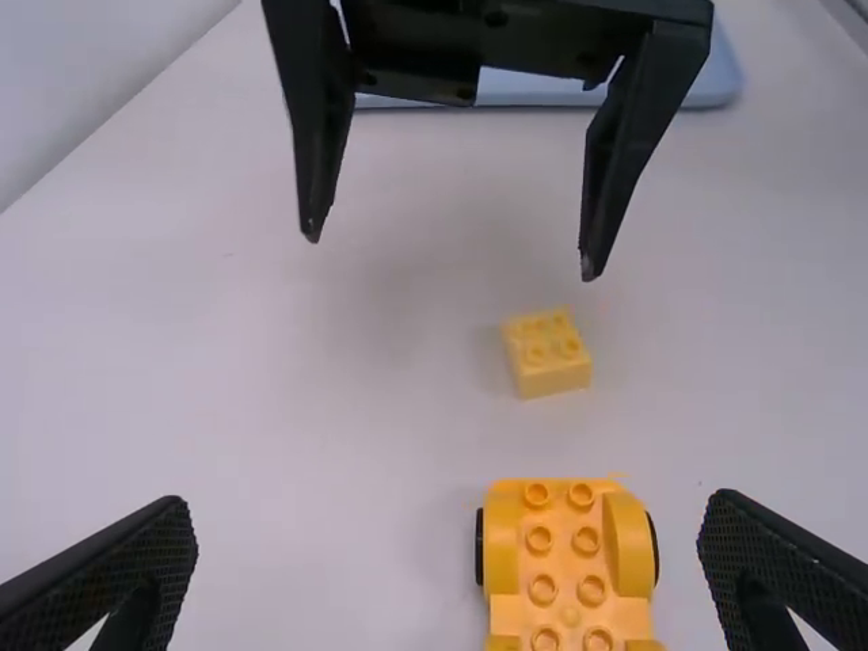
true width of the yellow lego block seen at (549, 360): 3.3 centimetres.
